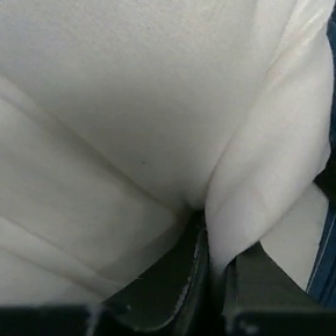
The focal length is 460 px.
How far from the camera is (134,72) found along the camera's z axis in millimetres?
149

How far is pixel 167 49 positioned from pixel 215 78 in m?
0.018

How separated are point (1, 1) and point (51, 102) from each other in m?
0.034

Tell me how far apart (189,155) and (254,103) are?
2.7cm

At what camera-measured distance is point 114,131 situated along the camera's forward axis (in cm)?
15.9

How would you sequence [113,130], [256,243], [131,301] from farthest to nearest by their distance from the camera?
[113,130] → [256,243] → [131,301]

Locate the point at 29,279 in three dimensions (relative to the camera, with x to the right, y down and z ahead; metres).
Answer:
(-0.050, 0.041, 0.178)

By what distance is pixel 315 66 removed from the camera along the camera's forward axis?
0.153 meters

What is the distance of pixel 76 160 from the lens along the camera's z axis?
16.9cm

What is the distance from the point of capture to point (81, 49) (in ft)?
0.494

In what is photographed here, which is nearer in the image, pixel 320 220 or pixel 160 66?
pixel 160 66

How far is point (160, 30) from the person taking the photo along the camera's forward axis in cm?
14.5

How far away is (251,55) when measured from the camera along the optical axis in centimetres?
14.7

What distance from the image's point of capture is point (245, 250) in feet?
0.346

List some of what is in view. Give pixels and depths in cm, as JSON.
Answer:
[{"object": "white pillow", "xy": [82, 57], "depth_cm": 15.1}]

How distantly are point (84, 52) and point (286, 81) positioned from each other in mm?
66

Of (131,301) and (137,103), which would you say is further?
(137,103)

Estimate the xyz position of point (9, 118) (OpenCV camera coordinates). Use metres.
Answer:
(-0.053, -0.017, 0.164)
